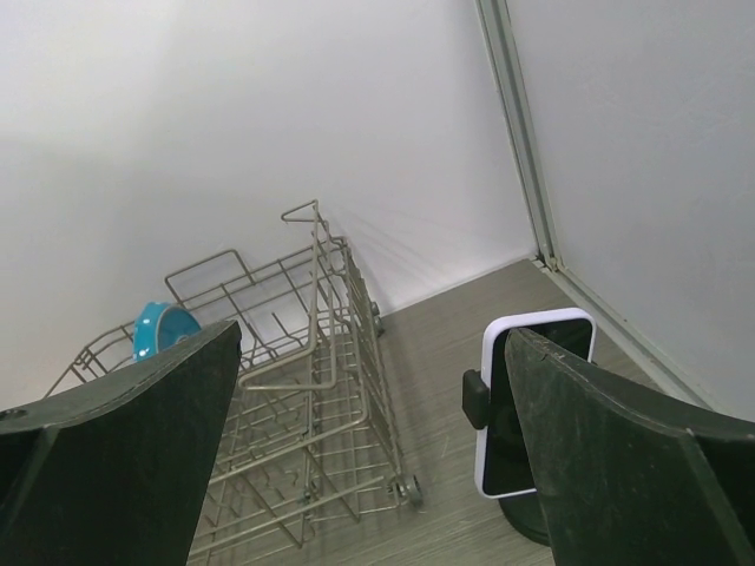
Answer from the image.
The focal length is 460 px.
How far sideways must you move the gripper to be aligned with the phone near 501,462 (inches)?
3.5 right
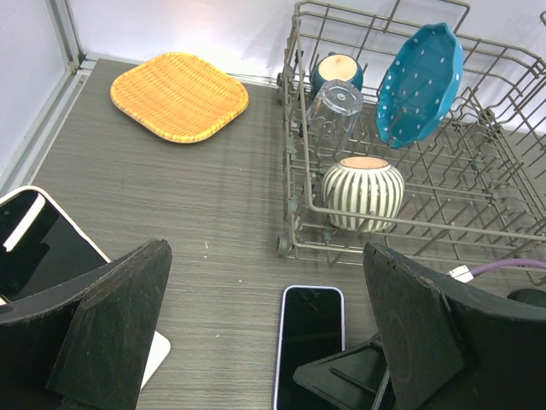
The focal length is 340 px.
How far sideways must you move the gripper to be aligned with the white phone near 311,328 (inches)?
1.9 right
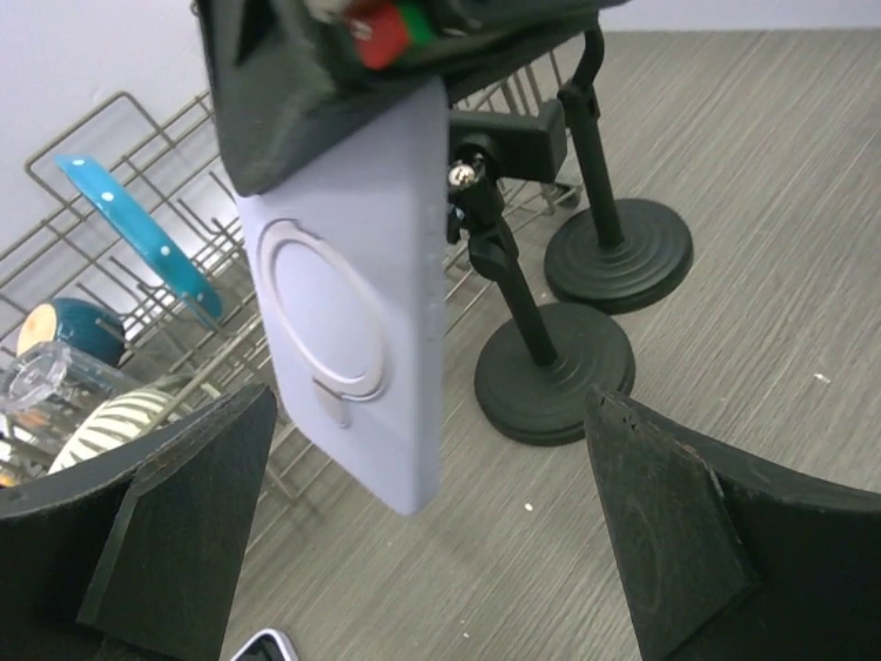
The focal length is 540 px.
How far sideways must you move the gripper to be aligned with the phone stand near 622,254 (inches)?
5.5 right
